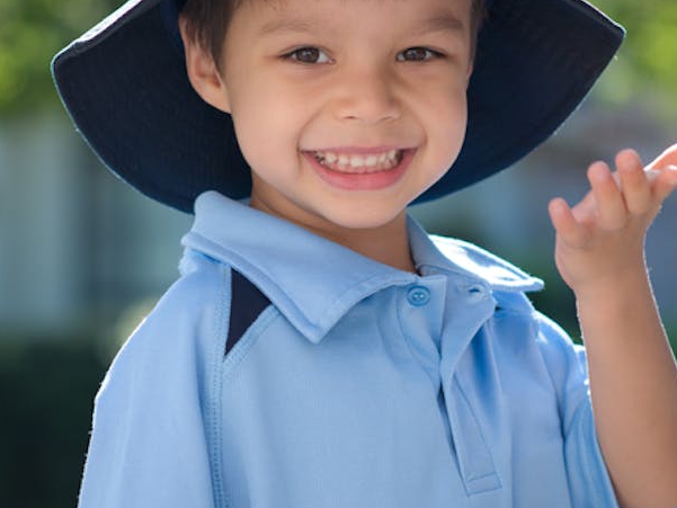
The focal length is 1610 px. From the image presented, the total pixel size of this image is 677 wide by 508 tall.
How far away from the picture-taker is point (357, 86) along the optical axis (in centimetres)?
166

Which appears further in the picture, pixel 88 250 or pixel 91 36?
pixel 88 250

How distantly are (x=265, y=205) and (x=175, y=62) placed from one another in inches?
8.4

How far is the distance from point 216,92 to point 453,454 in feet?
1.59

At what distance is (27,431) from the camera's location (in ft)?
27.0

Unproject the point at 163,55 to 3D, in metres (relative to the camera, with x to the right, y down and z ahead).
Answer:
(-0.21, -0.24, 1.91)

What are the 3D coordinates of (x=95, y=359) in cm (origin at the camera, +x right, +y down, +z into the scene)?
(-124, 54, 819)

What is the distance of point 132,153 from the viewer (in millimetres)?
1938

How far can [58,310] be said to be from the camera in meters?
14.8

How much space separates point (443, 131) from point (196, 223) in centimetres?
28

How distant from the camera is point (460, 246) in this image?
2.00 metres

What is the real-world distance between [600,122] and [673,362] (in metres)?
13.4

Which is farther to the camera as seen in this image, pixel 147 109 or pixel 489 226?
pixel 489 226

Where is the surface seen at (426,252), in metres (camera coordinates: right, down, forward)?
(0.10, 0.00, 1.86)

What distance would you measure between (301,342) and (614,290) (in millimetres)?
340

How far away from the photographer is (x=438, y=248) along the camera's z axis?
6.22ft

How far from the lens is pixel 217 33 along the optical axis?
178cm

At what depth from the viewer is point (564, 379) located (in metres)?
1.89

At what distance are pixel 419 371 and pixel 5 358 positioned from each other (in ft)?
22.3

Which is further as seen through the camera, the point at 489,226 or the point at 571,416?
the point at 489,226

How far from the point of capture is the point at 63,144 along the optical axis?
573 inches
